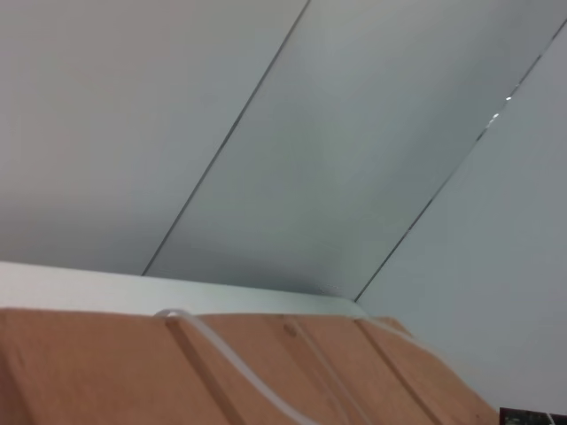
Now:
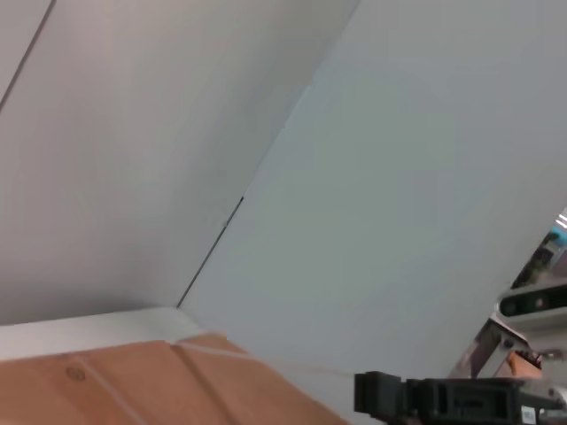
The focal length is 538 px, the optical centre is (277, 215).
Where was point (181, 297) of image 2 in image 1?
[358, 292]
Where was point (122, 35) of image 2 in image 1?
[347, 49]
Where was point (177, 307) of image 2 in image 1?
[355, 301]
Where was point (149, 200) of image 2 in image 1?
[345, 197]
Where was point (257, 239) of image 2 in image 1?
[439, 245]
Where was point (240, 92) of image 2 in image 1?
[440, 103]
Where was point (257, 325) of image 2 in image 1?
[431, 328]
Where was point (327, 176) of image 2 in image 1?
[519, 189]
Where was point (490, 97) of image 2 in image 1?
out of view
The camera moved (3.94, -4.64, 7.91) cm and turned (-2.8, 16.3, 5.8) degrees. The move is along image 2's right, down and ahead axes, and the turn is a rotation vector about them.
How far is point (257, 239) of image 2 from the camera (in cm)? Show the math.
Match in image 1: (439, 245)
Lens distortion: small
Corrected for the turn = (439, 245) rotated by (2.8, -16.3, -5.8) degrees = (282, 210)
Shift in y = 210 - 239 = -29 px
Pixels from centre = 210 - 215 = -5 px
Depth = (focal length * move down - pixels from centre * move ahead) / shift = (538 * (-4.64) - (-5) * 7.91) / (-29) = (-2496.32 - (-39.55)) / (-29) = -2456.77 / (-29) = 84.7 cm
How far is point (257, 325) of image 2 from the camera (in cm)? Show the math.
Match in image 1: (431, 328)
Lens distortion: small
Corrected for the turn = (431, 328) rotated by (2.8, -16.3, -5.8) degrees = (282, 289)
Shift in y = 289 - 325 = -36 px
Pixels from centre = 289 - 215 = 74 px
Depth = (focal length * move down - pixels from centre * move ahead) / shift = (538 * (-4.64) - 74 * 7.91) / (-36) = (-2496.32 - 585.34) / (-36) = -3081.66 / (-36) = 85.6 cm
